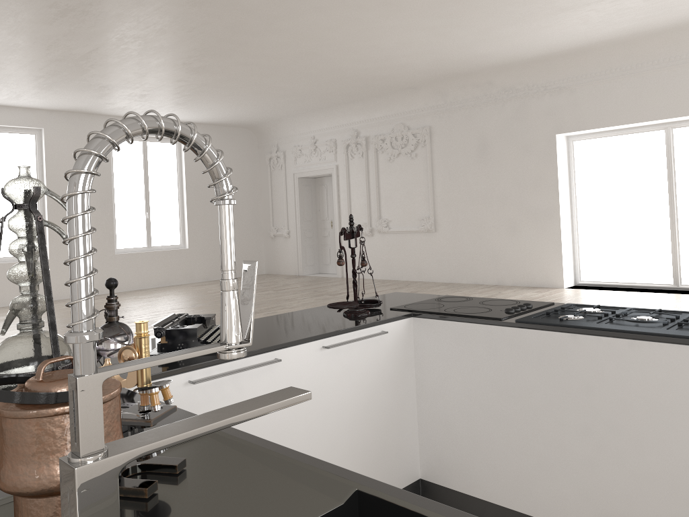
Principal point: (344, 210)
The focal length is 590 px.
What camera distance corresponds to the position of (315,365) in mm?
2377

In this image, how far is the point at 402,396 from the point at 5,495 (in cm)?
194

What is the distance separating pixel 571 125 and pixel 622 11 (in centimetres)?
251

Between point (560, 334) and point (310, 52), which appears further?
point (310, 52)

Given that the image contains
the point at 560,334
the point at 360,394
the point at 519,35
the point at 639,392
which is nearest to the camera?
the point at 639,392

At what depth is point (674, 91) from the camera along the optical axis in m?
8.75

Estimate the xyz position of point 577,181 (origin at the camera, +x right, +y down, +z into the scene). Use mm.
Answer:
(4110, -519, 10484)

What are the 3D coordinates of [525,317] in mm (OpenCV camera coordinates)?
(769, 453, 2533)

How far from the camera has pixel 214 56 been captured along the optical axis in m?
8.72

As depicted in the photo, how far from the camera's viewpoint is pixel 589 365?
88.4 inches

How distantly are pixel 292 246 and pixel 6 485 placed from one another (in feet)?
46.4

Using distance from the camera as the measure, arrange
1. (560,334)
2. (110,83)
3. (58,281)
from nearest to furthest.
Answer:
(560,334) < (110,83) < (58,281)

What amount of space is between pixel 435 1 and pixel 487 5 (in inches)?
27.1

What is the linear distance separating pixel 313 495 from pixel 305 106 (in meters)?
12.2

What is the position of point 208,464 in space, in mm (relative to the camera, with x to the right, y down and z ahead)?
(-266, 495, 1162)

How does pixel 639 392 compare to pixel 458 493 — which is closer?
pixel 639 392

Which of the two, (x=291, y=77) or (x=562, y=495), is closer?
(x=562, y=495)

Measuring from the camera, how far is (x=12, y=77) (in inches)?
368

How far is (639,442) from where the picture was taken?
6.97ft

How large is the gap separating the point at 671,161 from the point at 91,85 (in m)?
9.50

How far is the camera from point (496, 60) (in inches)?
385

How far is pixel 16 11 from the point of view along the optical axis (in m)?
6.60

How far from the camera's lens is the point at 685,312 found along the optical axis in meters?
2.48
